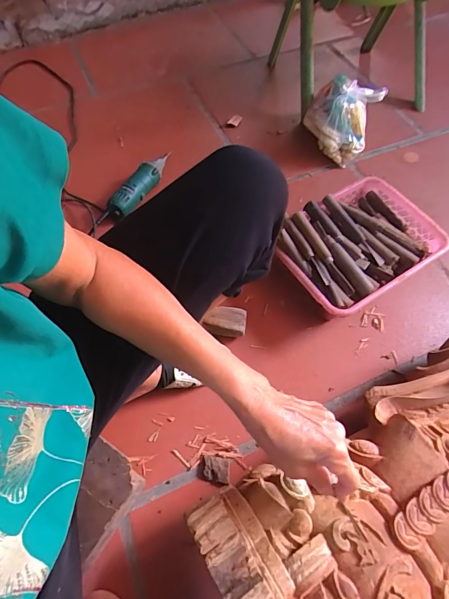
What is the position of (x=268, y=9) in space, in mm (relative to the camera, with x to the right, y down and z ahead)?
(159, -1050, 1319)

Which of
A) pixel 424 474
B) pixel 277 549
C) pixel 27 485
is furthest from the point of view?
pixel 424 474

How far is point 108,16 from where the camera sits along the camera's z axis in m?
1.062

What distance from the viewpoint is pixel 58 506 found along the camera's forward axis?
0.912ft

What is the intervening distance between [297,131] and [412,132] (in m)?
0.382

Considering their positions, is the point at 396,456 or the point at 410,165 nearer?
the point at 396,456

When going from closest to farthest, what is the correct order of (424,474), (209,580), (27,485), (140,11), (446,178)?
(27,485) < (424,474) < (209,580) < (446,178) < (140,11)

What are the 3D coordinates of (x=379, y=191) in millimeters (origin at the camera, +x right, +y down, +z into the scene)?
(345, -242, 812)

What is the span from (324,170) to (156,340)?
2.473 ft

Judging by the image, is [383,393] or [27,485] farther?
[383,393]

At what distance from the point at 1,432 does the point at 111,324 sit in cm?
14.1

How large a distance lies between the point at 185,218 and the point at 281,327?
0.390m

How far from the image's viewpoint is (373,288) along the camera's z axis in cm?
68.2

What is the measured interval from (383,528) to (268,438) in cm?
18.0

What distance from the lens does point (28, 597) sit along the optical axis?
22.0 centimetres

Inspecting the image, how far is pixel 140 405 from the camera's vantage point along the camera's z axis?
631 mm

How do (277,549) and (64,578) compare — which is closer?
(64,578)

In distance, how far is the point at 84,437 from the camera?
0.321 m

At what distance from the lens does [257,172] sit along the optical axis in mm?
368

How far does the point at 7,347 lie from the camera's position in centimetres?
25.7

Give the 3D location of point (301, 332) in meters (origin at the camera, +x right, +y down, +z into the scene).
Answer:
(0.149, 0.065, 0.708)

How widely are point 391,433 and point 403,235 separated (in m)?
0.442

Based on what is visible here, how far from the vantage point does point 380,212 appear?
2.644 feet
